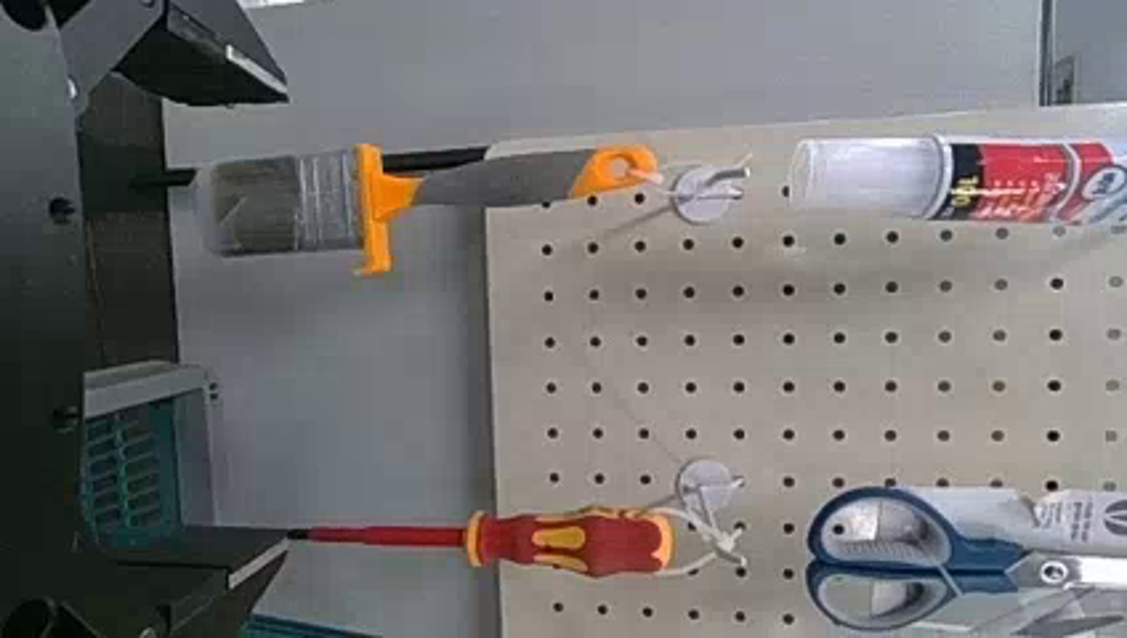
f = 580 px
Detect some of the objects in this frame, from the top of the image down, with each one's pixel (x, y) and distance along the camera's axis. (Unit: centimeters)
white adhesive hook: [703, 195], 34.7 cm
orange gray paintbrush: [333, 200], 28.9 cm
beige pegboard: [814, 357], 34.6 cm
white adhesive hook: [703, 487], 35.8 cm
red yellow screwdriver: [596, 540], 26.8 cm

